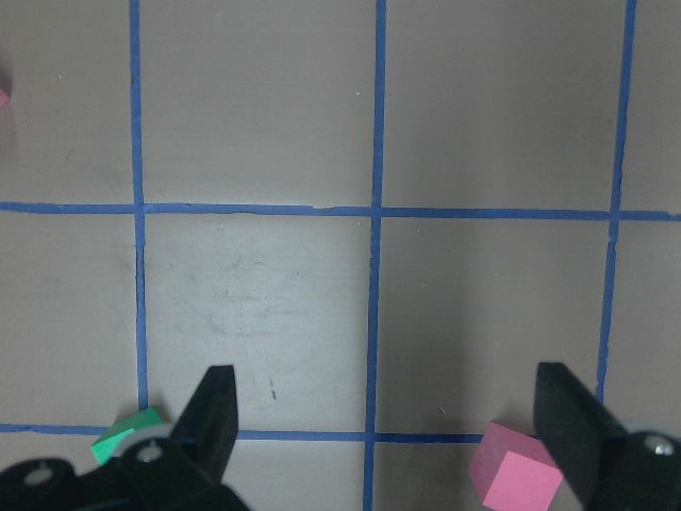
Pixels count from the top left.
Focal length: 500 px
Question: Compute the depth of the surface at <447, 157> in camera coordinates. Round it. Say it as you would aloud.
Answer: Forty-nine centimetres.

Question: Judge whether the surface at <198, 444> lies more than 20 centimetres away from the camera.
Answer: No.

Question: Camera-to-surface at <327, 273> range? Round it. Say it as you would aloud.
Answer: Fifty-one centimetres.

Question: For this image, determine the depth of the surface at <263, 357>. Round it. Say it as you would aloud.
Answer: Fifty-two centimetres.

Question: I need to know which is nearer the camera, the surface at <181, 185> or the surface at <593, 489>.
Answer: The surface at <593, 489>.

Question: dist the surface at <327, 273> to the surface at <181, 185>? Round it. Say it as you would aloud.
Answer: Seventeen centimetres.

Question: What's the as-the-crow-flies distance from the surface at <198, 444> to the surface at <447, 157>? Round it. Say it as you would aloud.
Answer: Forty-three centimetres.

